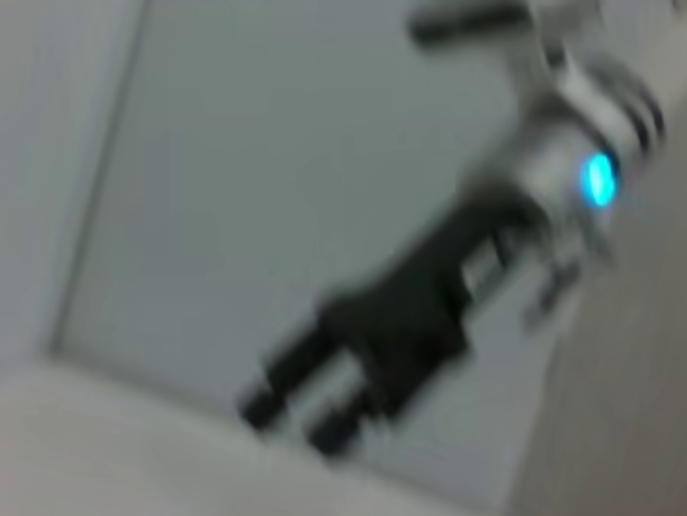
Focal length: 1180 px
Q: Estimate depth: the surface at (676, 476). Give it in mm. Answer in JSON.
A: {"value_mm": 1882}
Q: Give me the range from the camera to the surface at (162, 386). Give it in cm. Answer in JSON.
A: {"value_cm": 94.5}
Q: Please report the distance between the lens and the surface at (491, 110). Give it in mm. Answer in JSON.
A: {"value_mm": 852}
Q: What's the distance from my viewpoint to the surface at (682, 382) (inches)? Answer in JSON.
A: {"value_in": 72.8}
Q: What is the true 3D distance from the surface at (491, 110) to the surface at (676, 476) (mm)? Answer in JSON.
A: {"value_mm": 1190}
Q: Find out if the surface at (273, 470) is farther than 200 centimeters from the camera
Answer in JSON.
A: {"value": false}
